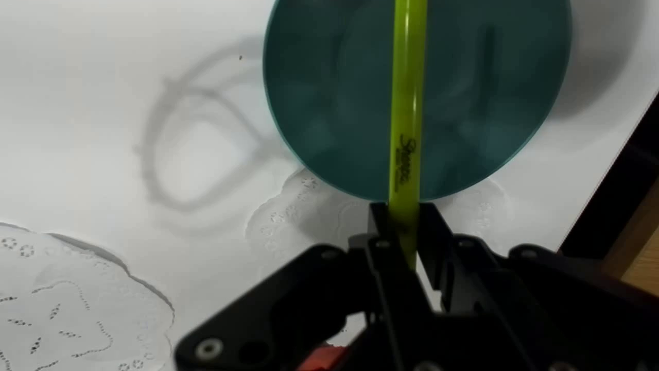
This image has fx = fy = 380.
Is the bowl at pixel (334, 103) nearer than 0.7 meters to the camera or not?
Yep
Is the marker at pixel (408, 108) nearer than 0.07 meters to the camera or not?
Nope
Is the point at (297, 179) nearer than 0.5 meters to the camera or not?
Yep
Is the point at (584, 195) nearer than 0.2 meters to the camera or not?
Nope
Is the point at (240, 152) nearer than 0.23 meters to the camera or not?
Nope
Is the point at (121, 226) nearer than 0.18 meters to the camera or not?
Nope
